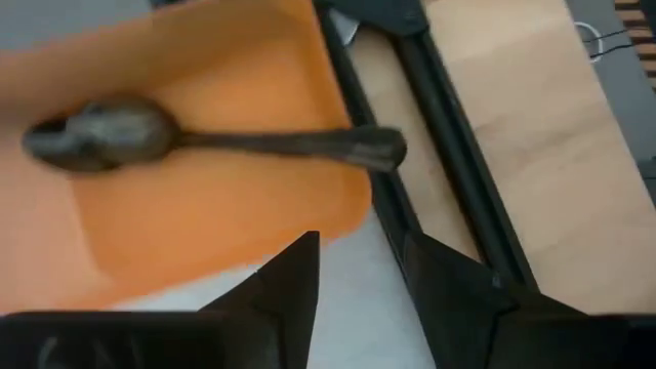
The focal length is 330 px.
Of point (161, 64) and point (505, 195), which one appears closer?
point (161, 64)

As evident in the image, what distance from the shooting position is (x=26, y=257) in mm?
211

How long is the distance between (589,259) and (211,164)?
269 millimetres

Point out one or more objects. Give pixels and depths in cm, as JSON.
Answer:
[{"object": "dark spoon", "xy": [206, 138], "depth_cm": 21.4}]

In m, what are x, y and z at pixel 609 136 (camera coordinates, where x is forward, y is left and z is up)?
(0.236, -0.202, 0.036)

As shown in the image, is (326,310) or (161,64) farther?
(326,310)

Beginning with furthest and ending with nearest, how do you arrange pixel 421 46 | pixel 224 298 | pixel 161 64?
pixel 421 46 → pixel 161 64 → pixel 224 298

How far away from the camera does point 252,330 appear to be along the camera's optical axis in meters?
0.043

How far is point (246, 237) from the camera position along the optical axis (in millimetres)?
218

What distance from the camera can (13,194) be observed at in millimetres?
213

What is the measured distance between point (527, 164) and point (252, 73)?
0.201 m

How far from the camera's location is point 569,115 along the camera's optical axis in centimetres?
23.6

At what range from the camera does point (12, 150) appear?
214 mm

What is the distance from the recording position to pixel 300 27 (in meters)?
0.199

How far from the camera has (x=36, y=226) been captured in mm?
212

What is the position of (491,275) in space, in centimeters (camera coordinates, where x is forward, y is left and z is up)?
(7.4, -3.6, -2.0)

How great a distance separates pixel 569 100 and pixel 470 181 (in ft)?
0.333

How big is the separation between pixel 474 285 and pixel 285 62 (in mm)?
197
